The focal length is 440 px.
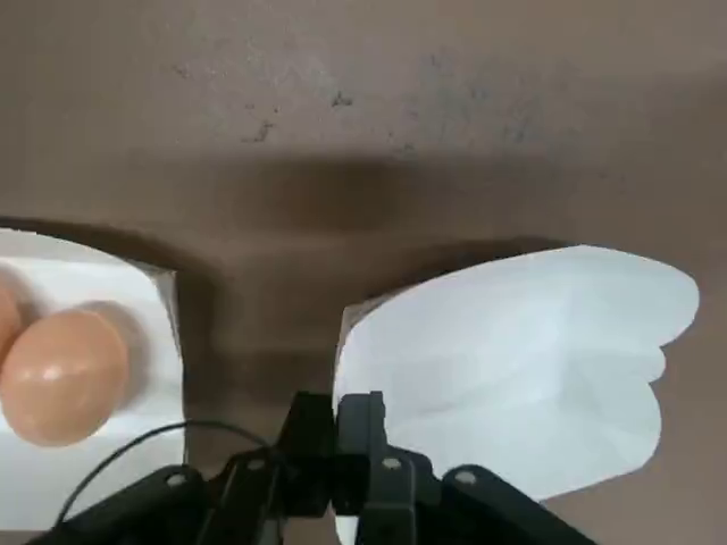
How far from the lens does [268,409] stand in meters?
0.213

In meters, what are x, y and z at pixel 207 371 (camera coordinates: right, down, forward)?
(-0.074, 0.044, 0.204)

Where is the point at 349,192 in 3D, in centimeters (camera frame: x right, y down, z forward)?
(-0.7, -3.5, 18.4)

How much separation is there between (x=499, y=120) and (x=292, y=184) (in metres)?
0.089

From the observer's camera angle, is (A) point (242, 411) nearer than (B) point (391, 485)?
No

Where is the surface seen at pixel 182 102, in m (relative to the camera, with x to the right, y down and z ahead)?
(-0.072, -0.068, 0.169)

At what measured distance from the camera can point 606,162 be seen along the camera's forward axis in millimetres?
188

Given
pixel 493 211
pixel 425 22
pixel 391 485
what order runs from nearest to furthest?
pixel 391 485 < pixel 425 22 < pixel 493 211

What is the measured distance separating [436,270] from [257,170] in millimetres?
88

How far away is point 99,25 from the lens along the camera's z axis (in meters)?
0.160

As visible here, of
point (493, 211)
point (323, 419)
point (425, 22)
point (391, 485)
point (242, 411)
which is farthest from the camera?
point (242, 411)

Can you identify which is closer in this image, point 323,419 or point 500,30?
point 323,419

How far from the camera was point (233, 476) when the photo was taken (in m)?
0.097

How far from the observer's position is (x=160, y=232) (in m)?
0.184

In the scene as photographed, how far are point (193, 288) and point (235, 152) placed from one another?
62 millimetres

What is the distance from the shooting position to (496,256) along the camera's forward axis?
197mm

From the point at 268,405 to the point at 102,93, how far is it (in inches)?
5.91

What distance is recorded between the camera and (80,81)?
16.5 cm

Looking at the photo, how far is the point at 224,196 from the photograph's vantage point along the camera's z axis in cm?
18.1

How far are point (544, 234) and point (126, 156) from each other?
0.179 m

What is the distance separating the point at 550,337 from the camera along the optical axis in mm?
205

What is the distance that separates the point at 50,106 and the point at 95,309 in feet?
0.267
